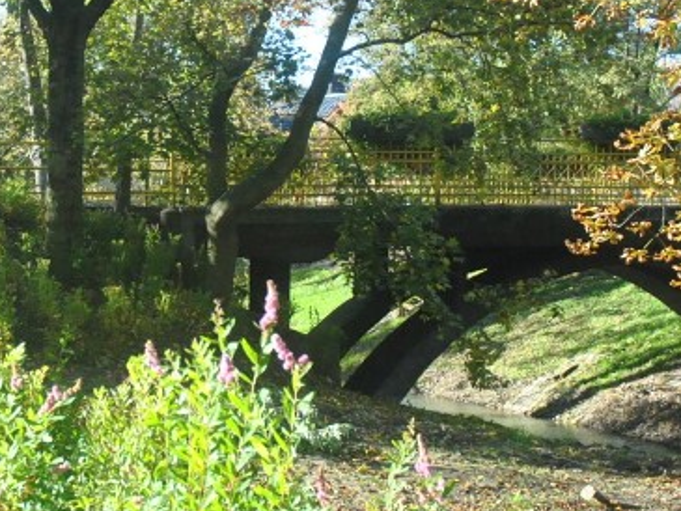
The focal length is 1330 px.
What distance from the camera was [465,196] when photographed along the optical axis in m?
22.8

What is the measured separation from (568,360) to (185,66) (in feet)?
63.8

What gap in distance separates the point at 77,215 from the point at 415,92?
206 inches

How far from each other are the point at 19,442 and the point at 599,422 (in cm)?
2544

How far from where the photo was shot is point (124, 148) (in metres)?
16.2

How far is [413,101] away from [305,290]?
2766cm

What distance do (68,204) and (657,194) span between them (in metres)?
8.41

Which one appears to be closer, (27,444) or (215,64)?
(27,444)

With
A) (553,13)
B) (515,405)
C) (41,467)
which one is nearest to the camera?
(41,467)

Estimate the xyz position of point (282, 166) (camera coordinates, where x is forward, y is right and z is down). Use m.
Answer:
(16.09, -0.70, -1.07)

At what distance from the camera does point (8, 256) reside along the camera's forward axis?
1680cm

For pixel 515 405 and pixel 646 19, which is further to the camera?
pixel 515 405

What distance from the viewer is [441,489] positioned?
430 centimetres

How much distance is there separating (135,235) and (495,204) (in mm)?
6793

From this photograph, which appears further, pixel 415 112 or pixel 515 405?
pixel 515 405

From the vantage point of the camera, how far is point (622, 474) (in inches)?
529

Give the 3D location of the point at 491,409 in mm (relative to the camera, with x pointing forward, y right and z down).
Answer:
(32419, 3519, 3629)

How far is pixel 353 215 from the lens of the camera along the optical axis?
17.8 meters

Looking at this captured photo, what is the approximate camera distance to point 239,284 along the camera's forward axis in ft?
75.7

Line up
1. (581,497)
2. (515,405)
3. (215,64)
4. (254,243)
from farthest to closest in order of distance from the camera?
1. (515,405)
2. (254,243)
3. (215,64)
4. (581,497)

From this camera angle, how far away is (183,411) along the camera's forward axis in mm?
4128

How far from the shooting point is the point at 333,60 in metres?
15.5

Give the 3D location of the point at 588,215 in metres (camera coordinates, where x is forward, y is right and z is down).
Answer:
(9.84, 1.75, -0.29)
